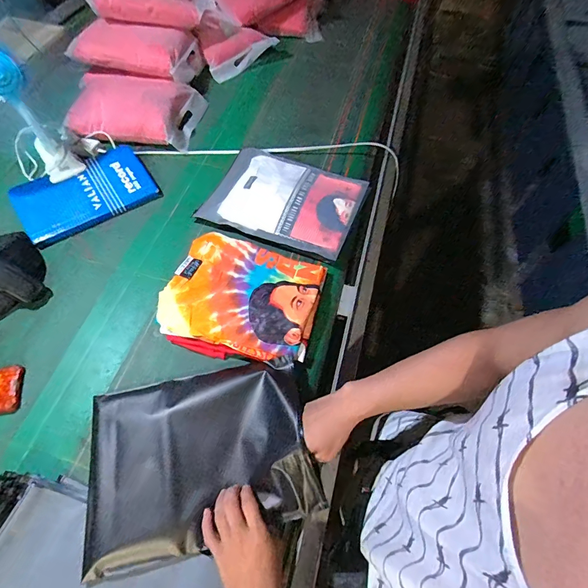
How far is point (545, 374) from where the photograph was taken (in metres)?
0.29

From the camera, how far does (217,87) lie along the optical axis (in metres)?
1.10

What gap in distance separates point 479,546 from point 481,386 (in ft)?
0.75

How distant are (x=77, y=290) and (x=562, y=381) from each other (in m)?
0.77

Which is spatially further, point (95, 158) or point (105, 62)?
point (105, 62)

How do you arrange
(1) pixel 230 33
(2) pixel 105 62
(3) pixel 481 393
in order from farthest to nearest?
(1) pixel 230 33, (2) pixel 105 62, (3) pixel 481 393

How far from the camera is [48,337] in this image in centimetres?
66.0

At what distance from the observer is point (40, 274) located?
73.2 cm

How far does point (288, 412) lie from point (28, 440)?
0.42 meters

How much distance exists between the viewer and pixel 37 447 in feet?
1.86

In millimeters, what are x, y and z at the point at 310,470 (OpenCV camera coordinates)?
(23, 247, 500)

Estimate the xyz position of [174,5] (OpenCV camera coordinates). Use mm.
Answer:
(-326, -784, 973)

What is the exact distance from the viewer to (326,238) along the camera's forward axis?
0.77 metres

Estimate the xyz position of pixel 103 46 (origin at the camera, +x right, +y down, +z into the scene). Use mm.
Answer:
(-506, -656, 949)

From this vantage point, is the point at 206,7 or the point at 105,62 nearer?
the point at 105,62

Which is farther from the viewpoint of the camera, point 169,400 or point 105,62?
point 105,62

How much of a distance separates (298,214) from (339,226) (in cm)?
9.4

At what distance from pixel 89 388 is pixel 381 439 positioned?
53.2cm

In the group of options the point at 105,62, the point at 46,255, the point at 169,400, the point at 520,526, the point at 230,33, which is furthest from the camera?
the point at 230,33

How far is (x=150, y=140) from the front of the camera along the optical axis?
35.64 inches

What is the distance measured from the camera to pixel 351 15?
1.35 m

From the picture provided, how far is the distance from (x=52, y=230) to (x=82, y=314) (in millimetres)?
219

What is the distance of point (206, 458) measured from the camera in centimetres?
54.5
